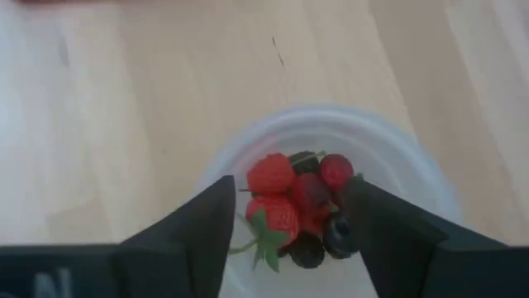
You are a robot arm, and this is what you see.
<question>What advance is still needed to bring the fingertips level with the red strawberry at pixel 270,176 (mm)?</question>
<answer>9 millimeters</answer>
